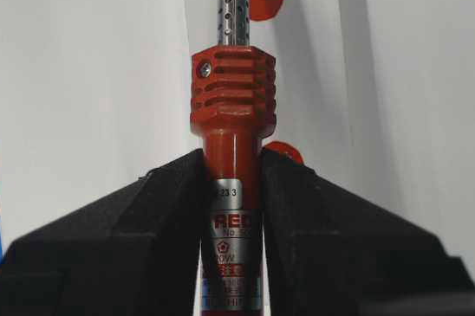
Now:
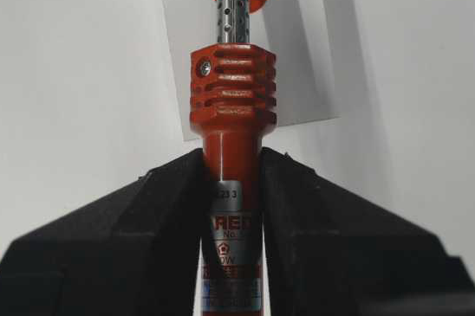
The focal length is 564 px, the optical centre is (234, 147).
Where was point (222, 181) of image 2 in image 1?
moved
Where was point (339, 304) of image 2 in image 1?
on the gripper
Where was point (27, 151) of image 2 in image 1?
hidden
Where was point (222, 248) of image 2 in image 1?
moved
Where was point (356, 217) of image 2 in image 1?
on the gripper
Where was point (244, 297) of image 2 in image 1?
moved
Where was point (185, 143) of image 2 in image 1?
hidden
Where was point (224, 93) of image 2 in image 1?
moved
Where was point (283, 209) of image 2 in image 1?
on the gripper
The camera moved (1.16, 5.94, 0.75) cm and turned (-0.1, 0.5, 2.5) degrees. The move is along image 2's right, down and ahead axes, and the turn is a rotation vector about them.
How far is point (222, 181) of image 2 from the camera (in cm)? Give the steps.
Same point in image 1: it moved, so can't triangulate
Depth ≈ 14.6 cm
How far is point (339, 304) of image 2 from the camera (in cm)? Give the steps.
Same point in image 1: it moves with the camera, so can't triangulate
Depth ≈ 7.2 cm
